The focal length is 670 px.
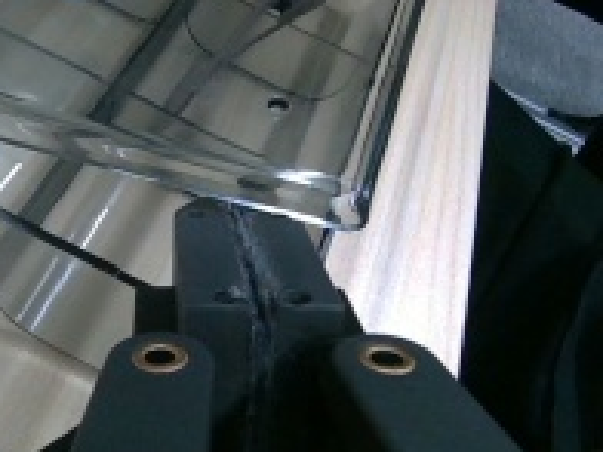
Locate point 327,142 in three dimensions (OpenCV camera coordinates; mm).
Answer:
(8, -28, 226)

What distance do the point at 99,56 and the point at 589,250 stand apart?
0.876 ft

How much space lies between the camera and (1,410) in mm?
139

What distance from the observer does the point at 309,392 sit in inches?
3.21

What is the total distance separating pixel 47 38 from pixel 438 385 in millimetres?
179

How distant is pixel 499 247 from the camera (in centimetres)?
34.5

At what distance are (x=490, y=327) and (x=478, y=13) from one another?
140 millimetres

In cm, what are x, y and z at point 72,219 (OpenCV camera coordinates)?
(-6.1, -0.2, 17.0)

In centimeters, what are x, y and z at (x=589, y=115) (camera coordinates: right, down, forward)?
(59.4, -23.6, 154.5)

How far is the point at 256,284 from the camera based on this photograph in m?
0.087

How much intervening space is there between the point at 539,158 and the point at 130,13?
0.872 ft

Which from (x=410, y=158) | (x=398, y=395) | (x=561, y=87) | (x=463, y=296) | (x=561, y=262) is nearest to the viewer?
(x=398, y=395)

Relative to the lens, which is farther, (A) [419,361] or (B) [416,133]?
(B) [416,133]

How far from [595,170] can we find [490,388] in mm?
270

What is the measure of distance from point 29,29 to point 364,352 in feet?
0.573

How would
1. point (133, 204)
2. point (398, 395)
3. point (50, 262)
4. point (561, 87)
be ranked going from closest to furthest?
1. point (398, 395)
2. point (50, 262)
3. point (133, 204)
4. point (561, 87)

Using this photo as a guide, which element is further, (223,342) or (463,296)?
(463,296)

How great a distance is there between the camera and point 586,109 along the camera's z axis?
155.7cm

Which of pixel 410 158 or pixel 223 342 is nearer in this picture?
pixel 223 342

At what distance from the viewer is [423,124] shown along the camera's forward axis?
0.256 metres

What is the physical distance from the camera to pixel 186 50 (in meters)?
0.224

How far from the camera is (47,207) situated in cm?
16.8

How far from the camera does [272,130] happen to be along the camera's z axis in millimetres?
219
